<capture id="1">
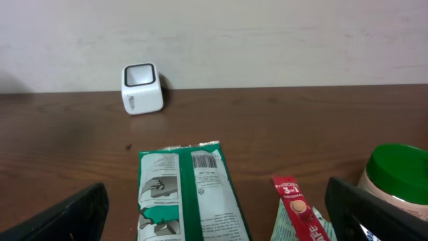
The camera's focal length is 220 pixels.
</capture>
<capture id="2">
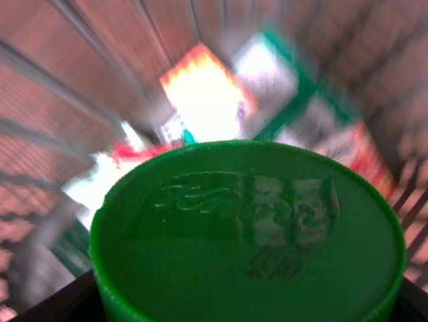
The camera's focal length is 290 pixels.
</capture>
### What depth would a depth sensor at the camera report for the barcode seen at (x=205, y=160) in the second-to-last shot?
336 mm.

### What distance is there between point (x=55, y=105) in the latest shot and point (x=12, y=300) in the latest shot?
189 mm.

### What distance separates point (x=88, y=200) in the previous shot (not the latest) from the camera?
82 mm.

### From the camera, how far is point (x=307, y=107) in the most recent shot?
282 mm.

